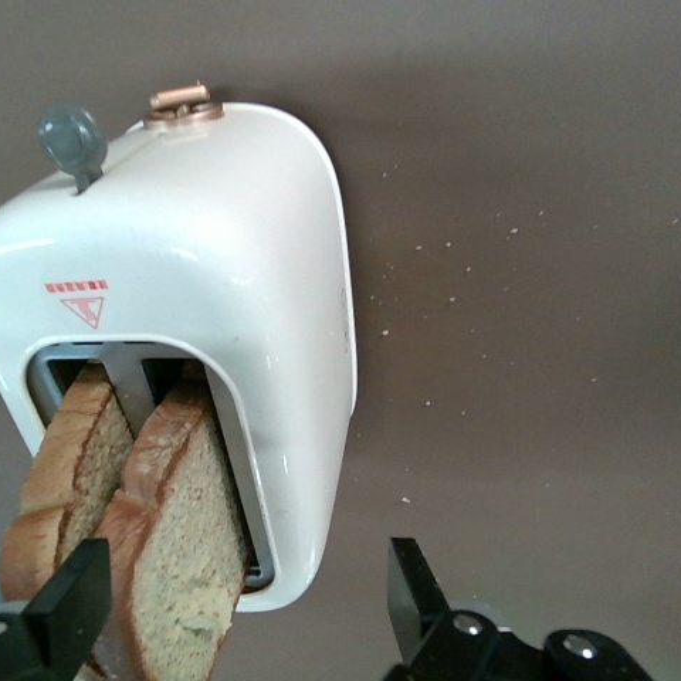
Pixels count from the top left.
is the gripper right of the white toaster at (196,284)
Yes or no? Yes
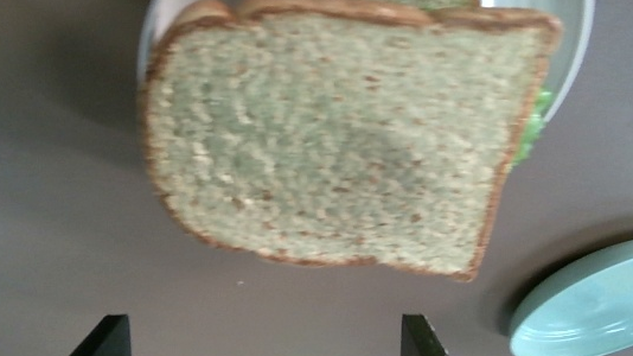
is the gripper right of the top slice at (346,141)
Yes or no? No
